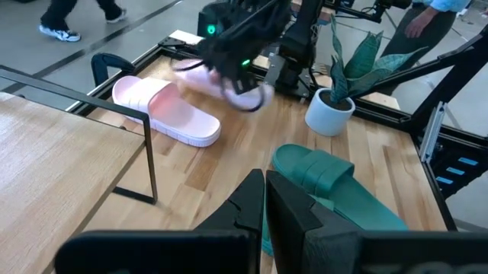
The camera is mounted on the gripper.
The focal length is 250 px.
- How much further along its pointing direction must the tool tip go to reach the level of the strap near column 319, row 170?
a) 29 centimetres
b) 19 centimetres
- a
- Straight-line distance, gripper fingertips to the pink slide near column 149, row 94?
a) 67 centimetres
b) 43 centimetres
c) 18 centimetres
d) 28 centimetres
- b
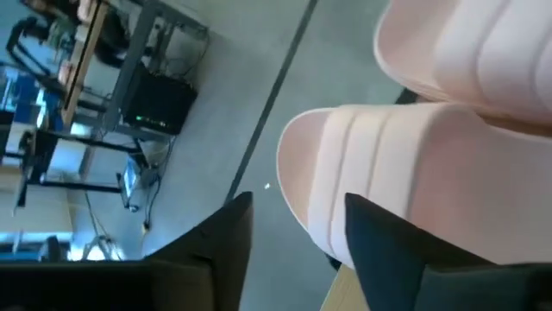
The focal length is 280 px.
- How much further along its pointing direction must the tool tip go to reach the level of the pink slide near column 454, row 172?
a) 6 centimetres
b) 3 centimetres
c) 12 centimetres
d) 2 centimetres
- b
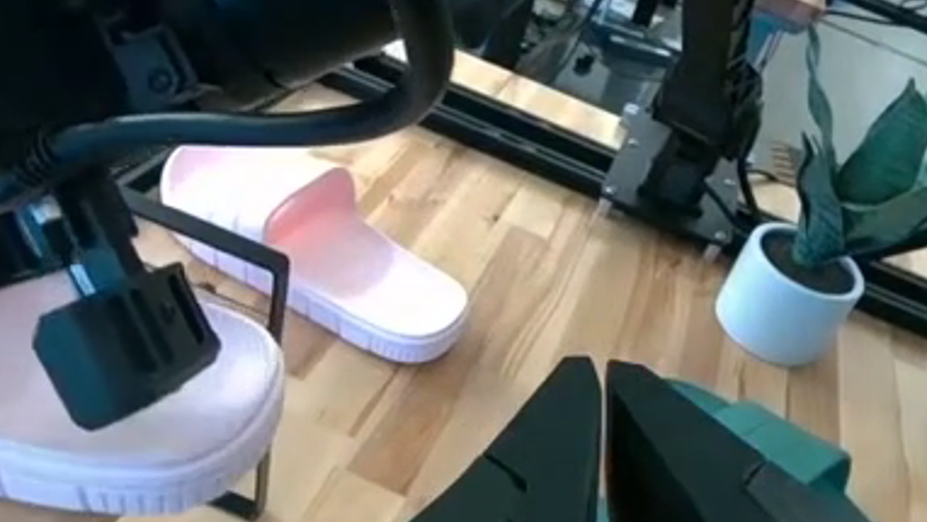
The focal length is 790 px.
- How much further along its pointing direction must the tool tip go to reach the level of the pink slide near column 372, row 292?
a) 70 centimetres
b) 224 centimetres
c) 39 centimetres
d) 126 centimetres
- c
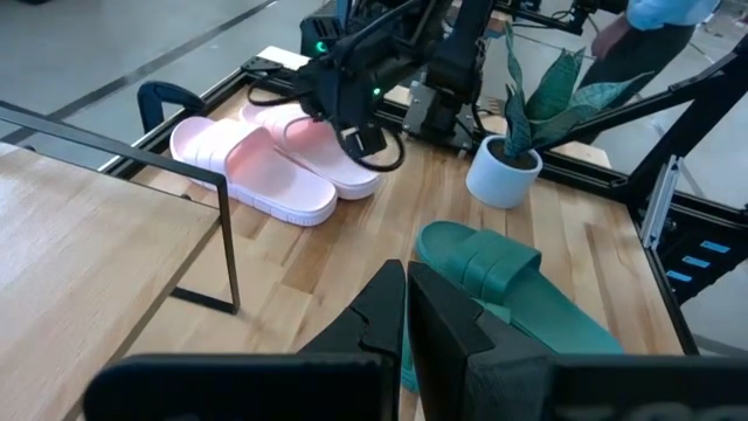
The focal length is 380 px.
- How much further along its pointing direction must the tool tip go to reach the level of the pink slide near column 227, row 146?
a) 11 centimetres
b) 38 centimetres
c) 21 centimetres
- b
